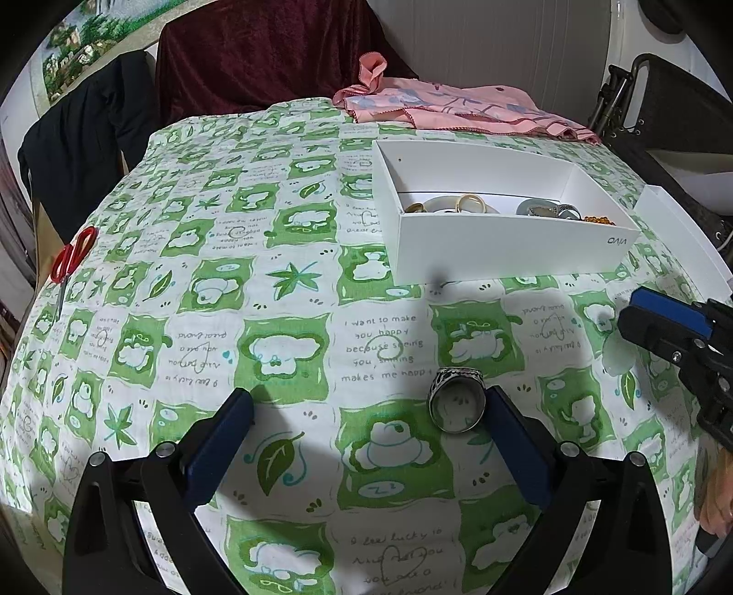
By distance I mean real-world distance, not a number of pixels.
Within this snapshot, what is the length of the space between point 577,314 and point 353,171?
0.679 ft

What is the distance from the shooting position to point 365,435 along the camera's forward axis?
0.10 meters

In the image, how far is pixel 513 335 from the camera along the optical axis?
0.13 m

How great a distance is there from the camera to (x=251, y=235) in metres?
0.18

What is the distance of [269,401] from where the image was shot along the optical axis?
0.11 m

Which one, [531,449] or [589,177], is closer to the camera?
[531,449]

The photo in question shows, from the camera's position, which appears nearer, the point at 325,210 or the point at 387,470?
the point at 387,470

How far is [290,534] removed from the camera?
0.260 feet

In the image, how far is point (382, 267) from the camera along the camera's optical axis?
0.16m

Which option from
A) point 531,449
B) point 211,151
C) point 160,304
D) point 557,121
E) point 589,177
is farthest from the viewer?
point 557,121

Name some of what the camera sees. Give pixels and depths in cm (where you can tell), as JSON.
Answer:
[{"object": "silver ring", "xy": [457, 401]}, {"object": "white cardboard box", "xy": [504, 250], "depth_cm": 13.4}, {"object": "crumpled pink garment", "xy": [458, 110], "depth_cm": 29.6}]

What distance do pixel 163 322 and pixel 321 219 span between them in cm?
12.2

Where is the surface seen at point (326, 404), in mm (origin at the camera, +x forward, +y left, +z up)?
(112, 17, -39)

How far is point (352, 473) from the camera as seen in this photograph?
9.5 cm

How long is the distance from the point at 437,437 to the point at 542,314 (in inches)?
3.60

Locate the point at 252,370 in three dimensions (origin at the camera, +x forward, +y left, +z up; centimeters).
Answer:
(11.9, 5.3, -2.7)

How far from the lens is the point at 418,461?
3.83 inches

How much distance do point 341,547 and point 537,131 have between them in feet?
1.72
